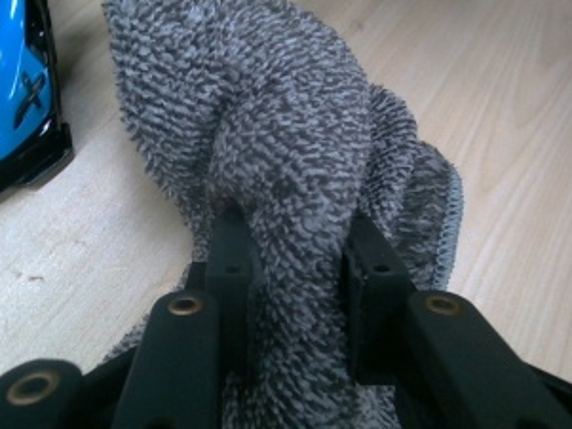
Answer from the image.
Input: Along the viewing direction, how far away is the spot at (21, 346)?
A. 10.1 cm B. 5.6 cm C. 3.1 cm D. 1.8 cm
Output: A. 10.1 cm
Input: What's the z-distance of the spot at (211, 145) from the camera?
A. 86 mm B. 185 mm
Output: A. 86 mm
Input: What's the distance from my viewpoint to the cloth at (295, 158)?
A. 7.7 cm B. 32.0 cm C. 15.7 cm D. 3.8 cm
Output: A. 7.7 cm
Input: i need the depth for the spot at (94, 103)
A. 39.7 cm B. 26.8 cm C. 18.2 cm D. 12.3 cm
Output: D. 12.3 cm
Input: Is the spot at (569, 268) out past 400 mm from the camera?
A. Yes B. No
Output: B. No
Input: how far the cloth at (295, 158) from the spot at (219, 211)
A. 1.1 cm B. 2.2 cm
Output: B. 2.2 cm
